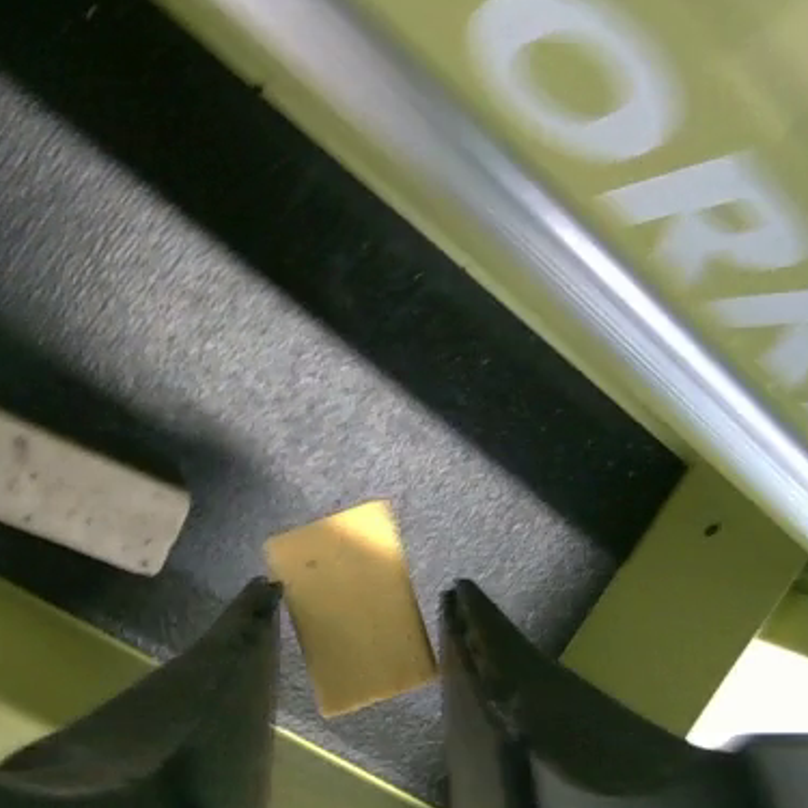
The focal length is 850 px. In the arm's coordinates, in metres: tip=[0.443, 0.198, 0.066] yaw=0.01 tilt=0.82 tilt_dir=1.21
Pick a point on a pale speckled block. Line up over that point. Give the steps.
Pale speckled block: pixel (52, 485)
Spot straight below the gripper: (356, 595)
Gap right in the image: about -0.048 m
Gap up in the image: about 0.014 m
Image right, in the arm's axes = (cos(yaw), sin(yaw)) = (cos(0.01), sin(0.01)) = (1.000, 0.010)
Image up, in the arm's axes = (-sin(yaw), cos(yaw)) = (-0.010, 1.000)
Move = gap right * image right + gap up * image up = -0.048 * (1.000, 0.010) + 0.014 * (-0.010, 1.000) = (-0.048, 0.014) m
New position = tip + move = (0.443, 0.198) + (-0.048, 0.014) = (0.395, 0.212) m
Length of the move = sqrt((-0.048)^2 + 0.014^2) = 0.050 m
Lined up before the move (within 0.02 m)? 0.050 >= 0.02, so no
